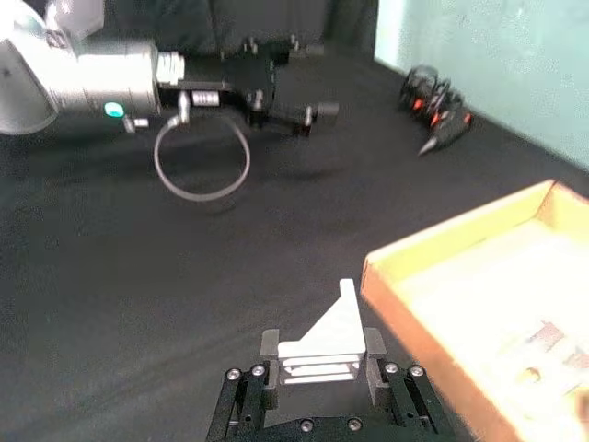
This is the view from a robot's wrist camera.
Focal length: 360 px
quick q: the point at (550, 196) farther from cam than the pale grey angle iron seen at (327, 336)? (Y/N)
Y.
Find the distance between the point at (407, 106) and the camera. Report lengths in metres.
Around 0.523 metres.
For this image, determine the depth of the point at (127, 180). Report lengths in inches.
15.2 inches, roughly.
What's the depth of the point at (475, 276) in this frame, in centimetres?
I'd say 29.0 centimetres.
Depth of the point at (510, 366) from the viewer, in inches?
Around 9.2 inches.
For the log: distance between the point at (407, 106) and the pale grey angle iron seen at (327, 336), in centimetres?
It comes to 45.7 centimetres.
